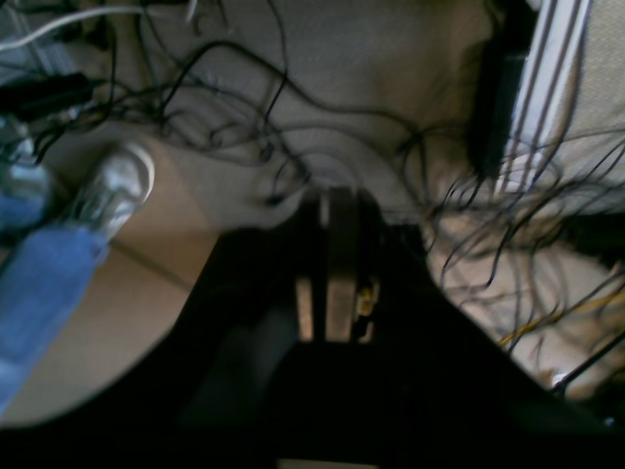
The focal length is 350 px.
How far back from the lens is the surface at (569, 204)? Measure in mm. 715
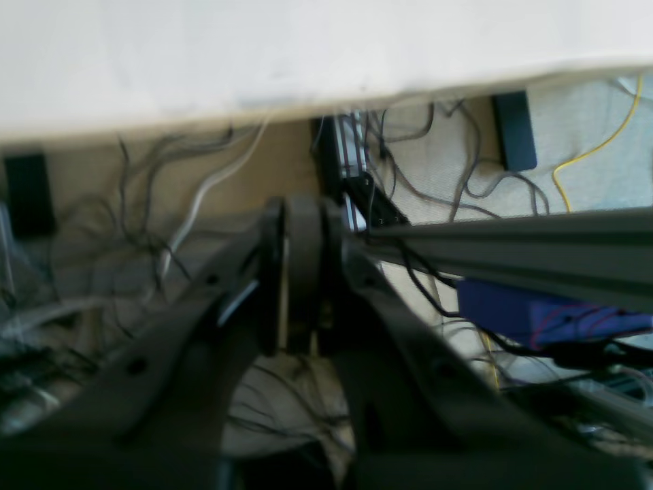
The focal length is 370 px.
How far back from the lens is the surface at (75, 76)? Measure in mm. 130
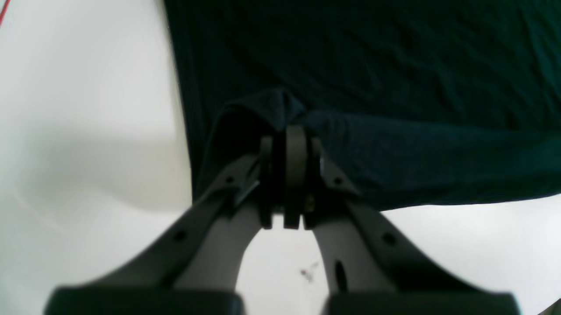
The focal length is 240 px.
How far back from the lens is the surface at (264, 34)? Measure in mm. 239
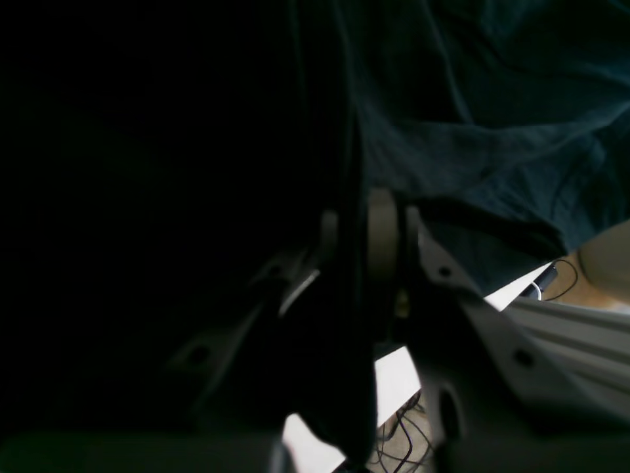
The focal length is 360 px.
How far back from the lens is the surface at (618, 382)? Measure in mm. 214
